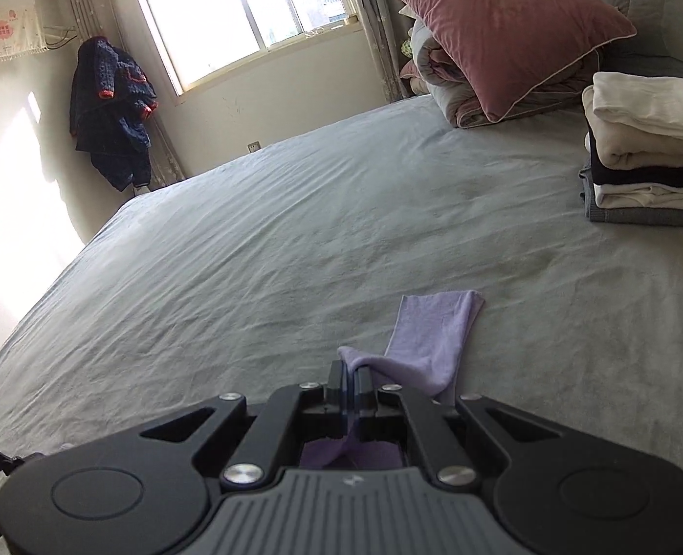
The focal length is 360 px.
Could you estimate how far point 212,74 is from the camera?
7.032 ft

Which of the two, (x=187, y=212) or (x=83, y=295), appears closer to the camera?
(x=83, y=295)

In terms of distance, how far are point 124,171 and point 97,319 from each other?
1.78 meters

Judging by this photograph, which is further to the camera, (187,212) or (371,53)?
(371,53)

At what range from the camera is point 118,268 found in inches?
33.92

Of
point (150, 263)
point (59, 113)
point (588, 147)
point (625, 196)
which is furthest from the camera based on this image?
point (59, 113)

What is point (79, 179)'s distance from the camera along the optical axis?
6.093ft

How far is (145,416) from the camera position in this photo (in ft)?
1.17

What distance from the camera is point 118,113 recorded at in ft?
6.07

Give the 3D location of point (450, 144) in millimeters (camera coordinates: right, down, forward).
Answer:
(238, -294, 739)

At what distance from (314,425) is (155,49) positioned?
2.83 metres

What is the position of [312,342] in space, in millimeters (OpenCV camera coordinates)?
(-31, 68, 380)

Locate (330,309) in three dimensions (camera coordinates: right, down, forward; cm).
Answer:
(-1.3, 3.6, 41.7)

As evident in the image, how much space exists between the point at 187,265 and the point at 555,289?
24.92 inches

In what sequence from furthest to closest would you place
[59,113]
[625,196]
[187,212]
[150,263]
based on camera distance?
[59,113], [187,212], [150,263], [625,196]

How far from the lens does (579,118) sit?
64.2 centimetres

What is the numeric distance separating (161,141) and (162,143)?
0.02 m

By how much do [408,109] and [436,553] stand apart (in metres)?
1.34

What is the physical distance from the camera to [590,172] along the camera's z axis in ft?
1.28

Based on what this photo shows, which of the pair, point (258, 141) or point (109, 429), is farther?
point (258, 141)

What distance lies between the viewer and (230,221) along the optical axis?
79.7 centimetres

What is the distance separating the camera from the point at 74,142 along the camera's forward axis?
183.2 cm

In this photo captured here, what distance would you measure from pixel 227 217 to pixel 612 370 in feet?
2.65
